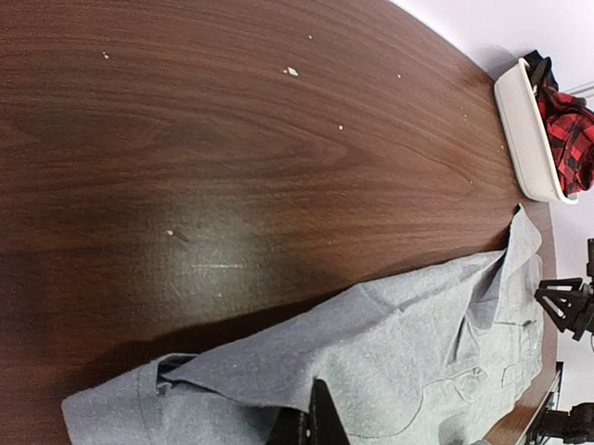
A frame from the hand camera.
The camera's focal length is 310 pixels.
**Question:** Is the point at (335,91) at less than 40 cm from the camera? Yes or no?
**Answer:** Yes

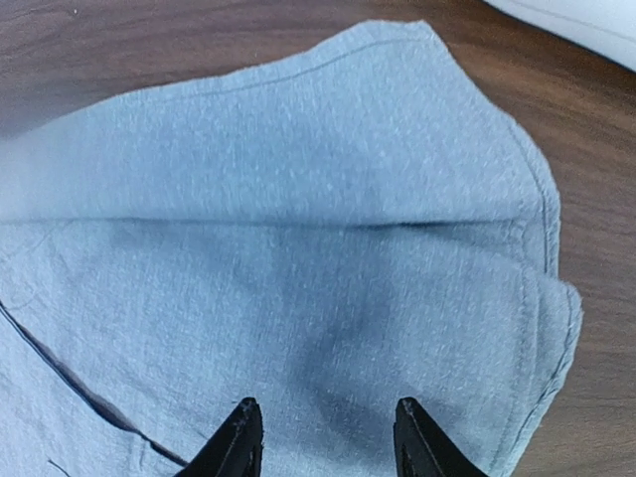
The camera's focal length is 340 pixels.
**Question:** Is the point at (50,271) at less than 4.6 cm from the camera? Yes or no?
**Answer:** No

